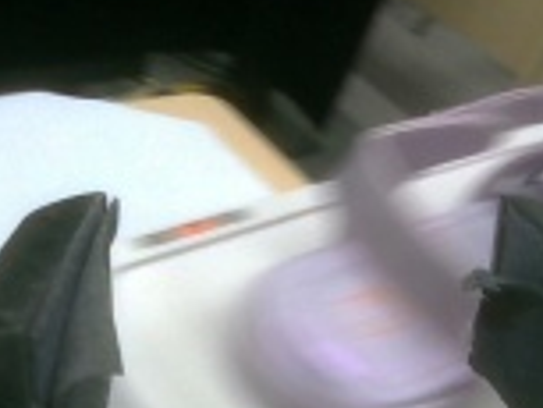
Q1. Does the camera see the spot at (x=55, y=267) from a shorter distance than the spot at (x=193, y=345)?
A: Yes
B: No
A1. A

Q2. distance from camera to the spot at (x=434, y=133)?
A: 5.0 inches
B: 7.2 inches
A2. B

Q3. Which is farther away in this picture, the spot at (x=168, y=278) or the spot at (x=285, y=140)?
A: the spot at (x=168, y=278)
B: the spot at (x=285, y=140)
A3. B

